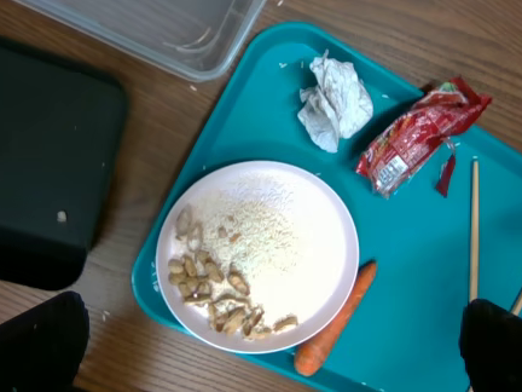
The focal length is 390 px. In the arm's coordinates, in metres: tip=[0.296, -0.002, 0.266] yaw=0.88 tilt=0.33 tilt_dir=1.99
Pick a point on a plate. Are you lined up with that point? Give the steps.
Plate: pixel (259, 180)
Where the gripper would land: (230, 168)
Offset right in the image ≈ 0.026 m
Offset up in the image ≈ -0.012 m
Image right, in the arm's axes = (cos(yaw), sin(yaw)) = (cos(0.88), sin(0.88)) = (0.637, 0.771)
Image up, in the arm's axes = (-sin(yaw), cos(yaw)) = (-0.771, 0.637)
Move = offset right × image right + offset up × image up = 0.026 × (0.637, 0.771) + (-0.012) × (-0.771, 0.637) = (0.026, 0.012) m
New position = tip + move = (0.296, -0.002) + (0.026, 0.012) = (0.322, 0.010) m
Length of the move = √(0.026² + 0.012²) = 0.029 m
Lined up (within 0.02 m)? 0.029 ≥ 0.02, so no
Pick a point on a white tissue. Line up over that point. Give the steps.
White tissue: pixel (337, 111)
Where the gripper would land: (230, 168)
Offset right in the image ≈ 0.087 m
Offset up in the image ≈ 0.050 m
Image right, in the arm's axes = (cos(yaw), sin(yaw)) = (cos(0.88), sin(0.88)) = (0.637, 0.771)
Image up, in the arm's axes = (-sin(yaw), cos(yaw)) = (-0.771, 0.637)
Move = offset right × image right + offset up × image up = 0.087 × (0.637, 0.771) + 0.050 × (-0.771, 0.637) = (0.017, 0.099) m
New position = tip + move = (0.296, -0.002) + (0.017, 0.099) = (0.313, 0.097) m
Length of the move = √(0.017² + 0.099²) = 0.100 m
Lined up to begin with (within 0.02 m)? 0.100 ≥ 0.02, so no
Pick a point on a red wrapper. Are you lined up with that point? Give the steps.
Red wrapper: pixel (441, 115)
Where the gripper would land: (230, 168)
Offset right in the image ≈ 0.189 m
Offset up in the image ≈ 0.048 m
Image right, in the arm's axes = (cos(yaw), sin(yaw)) = (cos(0.88), sin(0.88)) = (0.637, 0.771)
Image up, in the arm's axes = (-sin(yaw), cos(yaw)) = (-0.771, 0.637)
Move = offset right × image right + offset up × image up = 0.189 × (0.637, 0.771) + 0.048 × (-0.771, 0.637) = (0.083, 0.176) m
New position = tip + move = (0.296, -0.002) + (0.083, 0.176) = (0.379, 0.174) m
Length of the move = √(0.083² + 0.176²) = 0.195 m
Lined up (within 0.02 m)? 0.195 ≥ 0.02, so no
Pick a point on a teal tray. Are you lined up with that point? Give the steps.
Teal tray: pixel (396, 351)
Where the gripper would land: (230, 168)
Offset right in the image ≈ 0.176 m
Offset up in the image ≈ -0.201 m
Image right, in the arm's axes = (cos(yaw), sin(yaw)) = (cos(0.88), sin(0.88)) = (0.637, 0.771)
Image up, in the arm's axes = (-sin(yaw), cos(yaw)) = (-0.771, 0.637)
Move = offset right × image right + offset up × image up = 0.176 × (0.637, 0.771) + (-0.201) × (-0.771, 0.637) = (0.267, 0.008) m
New position = tip + move = (0.296, -0.002) + (0.267, 0.008) = (0.563, 0.006) m
Length of the move = √(0.267² + 0.008²) = 0.267 m
Lined up (within 0.02 m)? 0.267 ≥ 0.02, so no
